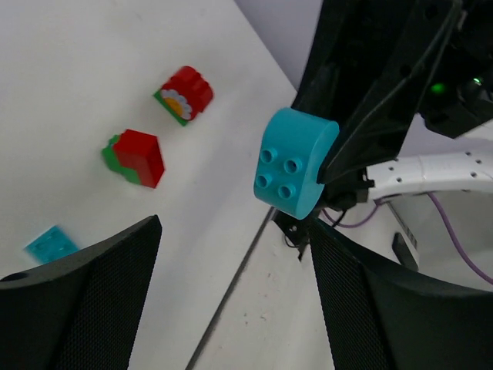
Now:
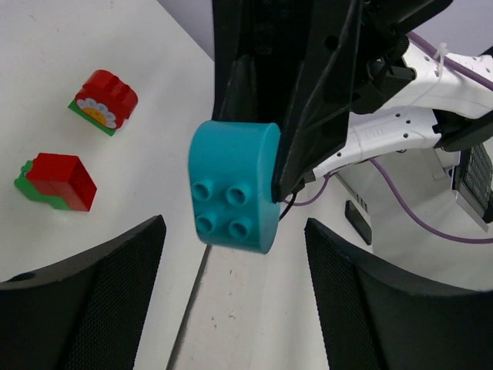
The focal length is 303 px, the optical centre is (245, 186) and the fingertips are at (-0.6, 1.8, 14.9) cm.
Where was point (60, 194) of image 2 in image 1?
[136, 168]
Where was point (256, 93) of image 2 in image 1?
[333, 97]
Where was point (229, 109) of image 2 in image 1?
[306, 103]
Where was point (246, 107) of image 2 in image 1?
[322, 106]
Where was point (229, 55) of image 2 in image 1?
[320, 59]
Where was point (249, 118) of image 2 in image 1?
[320, 114]
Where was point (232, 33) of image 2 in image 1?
[329, 41]
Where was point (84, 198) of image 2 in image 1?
[154, 176]
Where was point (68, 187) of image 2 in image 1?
[145, 163]
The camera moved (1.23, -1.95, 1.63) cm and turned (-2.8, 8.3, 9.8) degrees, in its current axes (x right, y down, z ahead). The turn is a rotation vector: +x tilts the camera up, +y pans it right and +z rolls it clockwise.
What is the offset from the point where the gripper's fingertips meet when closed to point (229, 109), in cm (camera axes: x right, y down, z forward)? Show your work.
Same point in image 1: (306, 103)
Lens distortion: small
With the camera's turn undone = (306, 103) rotated by (2.8, -8.3, -9.8) degrees = (246, 83)
Parallax in y = 83 − 109 = -26 px
Pixels from centre = 83 − 186 = -103 px
Depth = (focal length × move down − pixels from centre × move ahead) ÷ parallax = (303 × (-1.95) − (-103) × 1.63) ÷ (-26) = (-590.85 − (-167.89)) ÷ (-26) = -422.96 ÷ (-26) = 16.3 cm
Right of the camera = (x − centre x) × depth ÷ focal length = (229 − 245) × 16.3 ÷ 303 = -0.9 cm
Down from the camera = (y − centre y) × depth ÷ focal length = (109 − 186) × 16.3 ÷ 303 = -4.1 cm
From the fingertips = (right, down, depth) − fingertips = (-0.9, -4.1, 16.3) − (-0.6, 1.8, 14.9) = (-0.3, -5.9, 1.4) cm
Between the fingers? no
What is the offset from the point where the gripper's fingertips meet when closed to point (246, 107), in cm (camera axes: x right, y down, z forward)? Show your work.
Same point in image 1: (322, 106)
Lens distortion: small
With the camera's turn undone = (322, 106) rotated by (2.8, -8.3, -9.8) degrees = (262, 84)
Parallax in y = 84 − 107 = -23 px
Pixels from centre = 84 − 186 = -102 px
Depth = (focal length × move down − pixels from centre × move ahead) ÷ parallax = (303 × (-1.95) − (-102) × 1.63) ÷ (-23) = (-590.85 − (-166.26)) ÷ (-23) = -424.59 ÷ (-23) = 18.5 cm
Right of the camera = (x − centre x) × depth ÷ focal length = (246 − 245) × 18.5 ÷ 303 = 0.1 cm
Down from the camera = (y − centre y) × depth ÷ focal length = (107 − 186) × 18.5 ÷ 303 = -4.8 cm
From the fingertips = (right, down, depth) − fingertips = (0.1, -4.8, 18.5) − (-0.6, 1.8, 14.9) = (0.7, -6.6, 3.6) cm
Between the fingers? no
